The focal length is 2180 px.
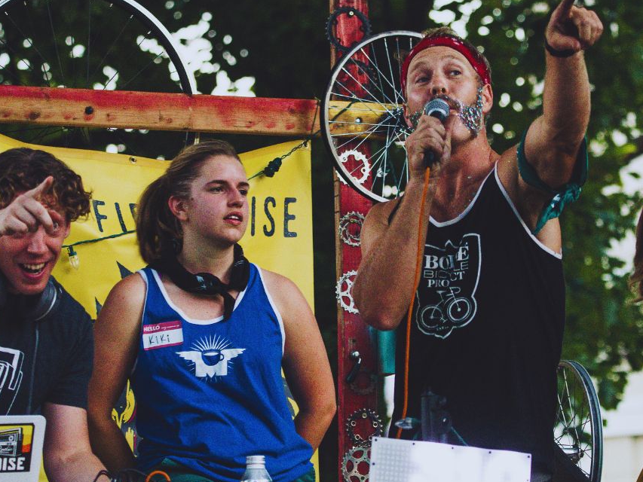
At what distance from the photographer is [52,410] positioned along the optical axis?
7.94 m

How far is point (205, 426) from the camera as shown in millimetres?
7580

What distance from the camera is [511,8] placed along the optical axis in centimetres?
1724

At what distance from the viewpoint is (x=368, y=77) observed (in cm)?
1027

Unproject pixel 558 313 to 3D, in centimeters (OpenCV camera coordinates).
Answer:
(73, 22, 667)

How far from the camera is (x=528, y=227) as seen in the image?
6660 millimetres

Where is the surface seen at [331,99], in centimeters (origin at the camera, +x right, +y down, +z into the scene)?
(5, -66, 1014)

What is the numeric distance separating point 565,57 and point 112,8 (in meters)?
9.35

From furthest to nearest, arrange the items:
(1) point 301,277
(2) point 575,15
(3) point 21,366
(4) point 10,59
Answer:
(4) point 10,59 > (1) point 301,277 > (3) point 21,366 > (2) point 575,15

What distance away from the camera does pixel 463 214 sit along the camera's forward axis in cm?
684

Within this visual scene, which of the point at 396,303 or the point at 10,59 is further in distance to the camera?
the point at 10,59

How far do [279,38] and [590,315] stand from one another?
3347mm

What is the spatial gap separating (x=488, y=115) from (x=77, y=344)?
69.0 inches

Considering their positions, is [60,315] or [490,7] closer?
[60,315]

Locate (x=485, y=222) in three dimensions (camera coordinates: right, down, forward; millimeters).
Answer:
(508, -57, 6762)

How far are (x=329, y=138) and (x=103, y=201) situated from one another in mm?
1072

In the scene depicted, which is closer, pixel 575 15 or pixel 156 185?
pixel 575 15

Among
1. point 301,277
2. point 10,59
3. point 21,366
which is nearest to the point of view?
point 21,366

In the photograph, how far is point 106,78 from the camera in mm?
15837

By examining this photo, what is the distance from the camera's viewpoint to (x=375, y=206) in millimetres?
7680

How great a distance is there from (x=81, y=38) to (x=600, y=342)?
5354mm

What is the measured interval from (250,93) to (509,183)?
10201mm

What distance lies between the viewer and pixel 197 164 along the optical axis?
8623 millimetres
